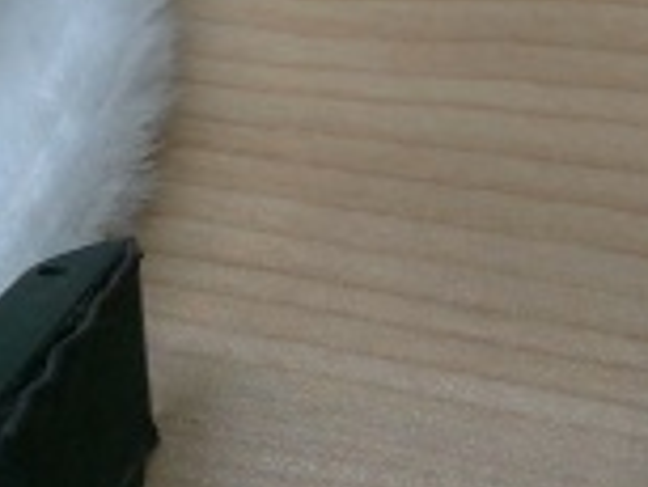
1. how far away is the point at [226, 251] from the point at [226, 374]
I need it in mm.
18 millimeters
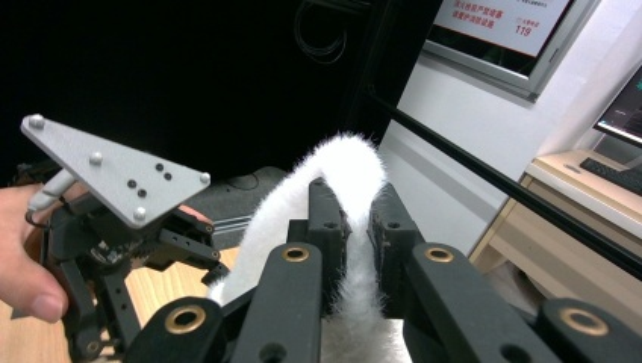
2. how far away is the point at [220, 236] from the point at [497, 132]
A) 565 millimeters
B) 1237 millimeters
B) 1237 millimeters
